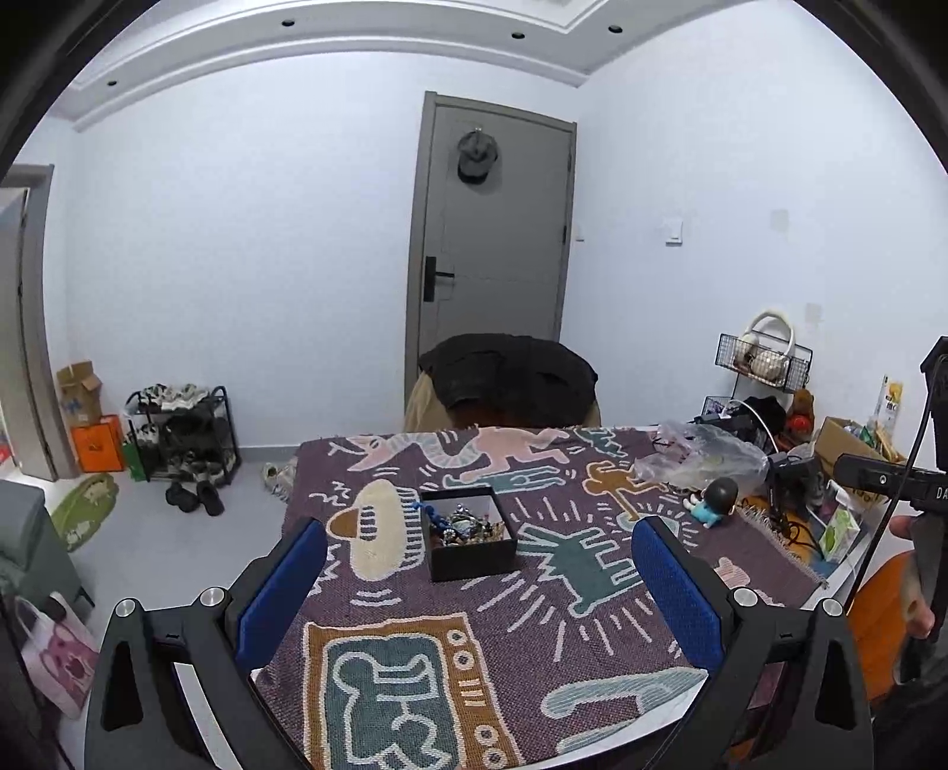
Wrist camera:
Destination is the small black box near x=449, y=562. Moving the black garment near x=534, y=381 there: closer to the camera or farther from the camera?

closer

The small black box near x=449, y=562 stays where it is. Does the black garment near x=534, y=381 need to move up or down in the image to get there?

down

